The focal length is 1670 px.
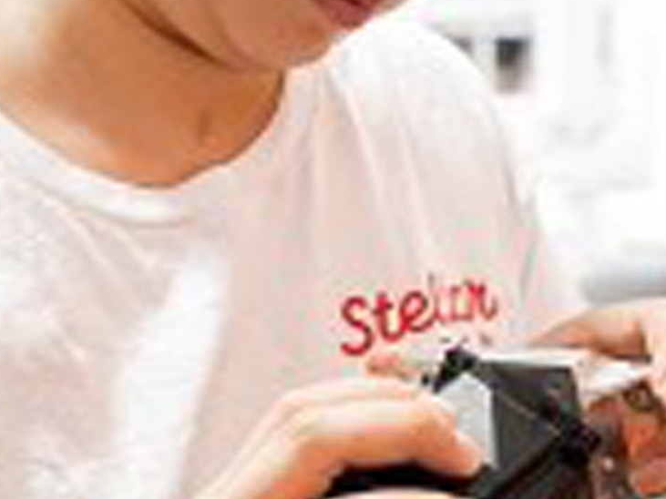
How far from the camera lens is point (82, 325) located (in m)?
0.89

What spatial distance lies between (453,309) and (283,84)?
0.58 ft

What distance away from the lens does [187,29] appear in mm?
944

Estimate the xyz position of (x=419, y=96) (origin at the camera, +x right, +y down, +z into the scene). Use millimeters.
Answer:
(58, -103, 1123)

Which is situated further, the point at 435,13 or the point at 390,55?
the point at 435,13

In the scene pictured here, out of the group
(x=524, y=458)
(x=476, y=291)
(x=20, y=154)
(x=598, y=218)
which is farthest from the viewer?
(x=598, y=218)

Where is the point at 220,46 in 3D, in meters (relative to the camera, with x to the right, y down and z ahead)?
(-0.06, -0.11, 0.94)

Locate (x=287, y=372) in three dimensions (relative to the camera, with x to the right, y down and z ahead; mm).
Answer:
(-26, 70, 961)

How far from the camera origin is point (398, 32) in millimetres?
1161

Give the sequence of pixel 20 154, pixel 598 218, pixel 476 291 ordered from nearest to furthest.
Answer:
pixel 20 154 → pixel 476 291 → pixel 598 218

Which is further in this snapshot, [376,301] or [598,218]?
[598,218]

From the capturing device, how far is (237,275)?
947 millimetres

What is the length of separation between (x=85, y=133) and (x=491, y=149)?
32cm

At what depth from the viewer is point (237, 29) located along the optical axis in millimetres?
894

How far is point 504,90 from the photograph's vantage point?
203 inches

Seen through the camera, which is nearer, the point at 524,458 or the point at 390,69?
the point at 524,458

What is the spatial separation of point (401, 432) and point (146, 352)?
0.94ft

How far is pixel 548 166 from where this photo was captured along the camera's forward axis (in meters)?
4.45

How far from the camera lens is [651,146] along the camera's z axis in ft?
14.5

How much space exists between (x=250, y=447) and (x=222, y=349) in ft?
0.80

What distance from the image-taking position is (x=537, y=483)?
68 cm

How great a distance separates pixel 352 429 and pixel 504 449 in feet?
0.22

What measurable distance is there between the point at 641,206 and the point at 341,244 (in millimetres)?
3448
